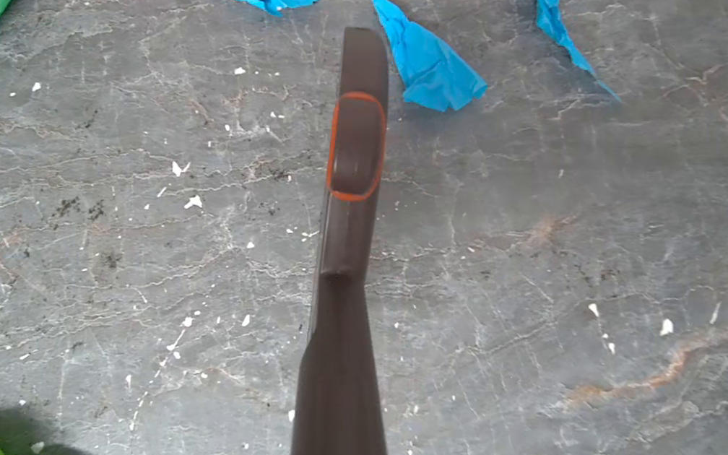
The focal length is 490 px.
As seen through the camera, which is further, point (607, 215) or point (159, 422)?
point (607, 215)

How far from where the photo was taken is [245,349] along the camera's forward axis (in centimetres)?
30.1

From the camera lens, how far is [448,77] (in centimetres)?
32.9

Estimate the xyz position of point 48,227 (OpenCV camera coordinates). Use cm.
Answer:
(-20.6, 0.0, 30.7)

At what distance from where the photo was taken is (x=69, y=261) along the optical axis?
305 millimetres

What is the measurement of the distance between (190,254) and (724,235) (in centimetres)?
35.0

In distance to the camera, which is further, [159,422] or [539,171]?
[539,171]

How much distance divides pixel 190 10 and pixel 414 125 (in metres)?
0.173

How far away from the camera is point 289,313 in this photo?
30.6cm

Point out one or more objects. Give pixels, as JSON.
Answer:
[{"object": "brush handle", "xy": [349, 257]}]

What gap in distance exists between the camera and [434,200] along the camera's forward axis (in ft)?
1.060

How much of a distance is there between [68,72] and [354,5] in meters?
0.200

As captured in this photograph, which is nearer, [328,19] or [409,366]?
[409,366]

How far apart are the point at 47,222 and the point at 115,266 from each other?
0.054 metres

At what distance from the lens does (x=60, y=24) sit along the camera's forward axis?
33.2 centimetres

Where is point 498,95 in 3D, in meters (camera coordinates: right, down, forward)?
(0.091, -0.084, 0.338)

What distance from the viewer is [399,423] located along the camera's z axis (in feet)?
0.976

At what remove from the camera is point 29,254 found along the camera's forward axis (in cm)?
30.4
